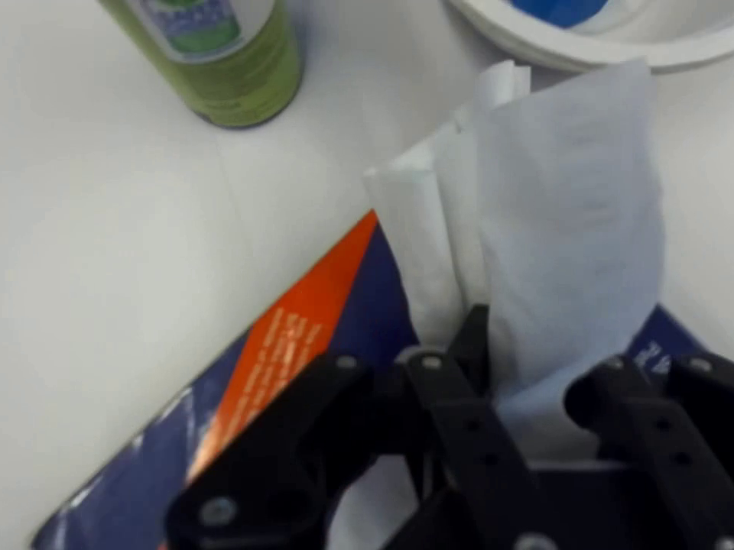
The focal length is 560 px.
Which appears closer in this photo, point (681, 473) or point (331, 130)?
point (681, 473)

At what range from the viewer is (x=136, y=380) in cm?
21.7

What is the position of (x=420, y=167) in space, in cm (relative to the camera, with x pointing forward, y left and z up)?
(15.5, -1.5, 3.0)

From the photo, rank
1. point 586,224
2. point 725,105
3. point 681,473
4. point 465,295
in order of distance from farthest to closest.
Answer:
point 725,105 > point 465,295 > point 586,224 > point 681,473

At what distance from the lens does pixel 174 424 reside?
0.17m

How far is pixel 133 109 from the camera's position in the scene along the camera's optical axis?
0.755 feet

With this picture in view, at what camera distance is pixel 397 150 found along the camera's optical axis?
0.22 meters

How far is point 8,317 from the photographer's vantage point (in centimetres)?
22.2

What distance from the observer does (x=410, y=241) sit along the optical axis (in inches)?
6.32

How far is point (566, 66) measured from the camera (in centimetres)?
17.9

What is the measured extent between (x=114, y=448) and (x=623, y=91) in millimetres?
205

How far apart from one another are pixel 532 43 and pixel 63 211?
185 mm

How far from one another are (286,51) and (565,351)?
0.14m

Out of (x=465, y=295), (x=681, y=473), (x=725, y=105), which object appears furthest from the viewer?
(x=725, y=105)

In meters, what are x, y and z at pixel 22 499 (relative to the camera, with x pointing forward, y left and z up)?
(0.213, 0.127, -0.083)

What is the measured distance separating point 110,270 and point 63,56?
0.300ft

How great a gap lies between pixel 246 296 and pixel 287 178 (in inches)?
1.95

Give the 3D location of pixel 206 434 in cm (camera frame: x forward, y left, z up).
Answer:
(17.1, 4.8, -4.8)

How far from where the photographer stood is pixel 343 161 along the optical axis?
0.736 ft

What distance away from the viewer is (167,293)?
8.69 inches

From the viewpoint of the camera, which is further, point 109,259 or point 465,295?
point 109,259

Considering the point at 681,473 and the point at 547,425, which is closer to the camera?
the point at 681,473

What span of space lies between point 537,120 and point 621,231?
0.03 m
